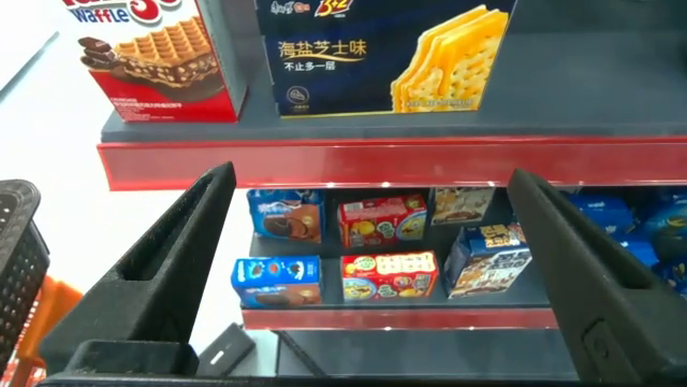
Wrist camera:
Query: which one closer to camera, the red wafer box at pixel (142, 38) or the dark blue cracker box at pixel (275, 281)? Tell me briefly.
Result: The red wafer box, by the look of it.
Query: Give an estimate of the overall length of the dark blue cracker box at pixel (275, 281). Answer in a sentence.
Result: That's around 0.129 metres.
